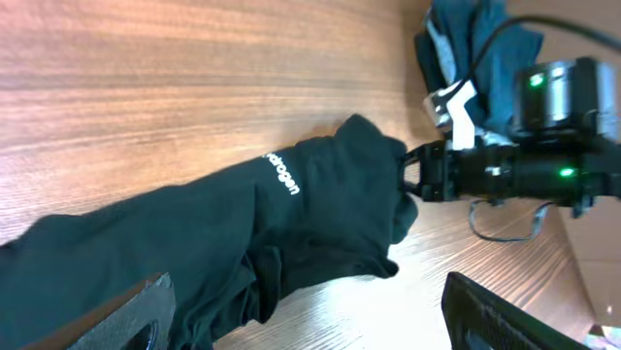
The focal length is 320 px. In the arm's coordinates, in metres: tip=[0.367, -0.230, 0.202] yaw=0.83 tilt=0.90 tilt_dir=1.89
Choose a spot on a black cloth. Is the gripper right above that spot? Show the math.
Black cloth: at (285, 224)
Where the gripper would land: (188, 277)
Offset right in the picture ≈ 0.089 m
Offset up in the picture ≈ 0.048 m
Picture right, in the arm's axes = (cos(yaw), sin(yaw)) = (cos(0.83), sin(0.83)) = (0.675, 0.738)
Picture up, in the arm's axes = (-sin(yaw), cos(yaw)) = (-0.738, 0.675)
Move = offset right × picture right + offset up × picture up = 0.089 × (0.675, 0.738) + 0.048 × (-0.738, 0.675) = (0.025, 0.098) m
New position = tip + move = (0.367, -0.230) + (0.025, 0.098) = (0.392, -0.132) m
Distance to move = √(0.025² + 0.098²) = 0.101 m
Lined up (within 0.02 m)? 0.101 ≥ 0.02, so no
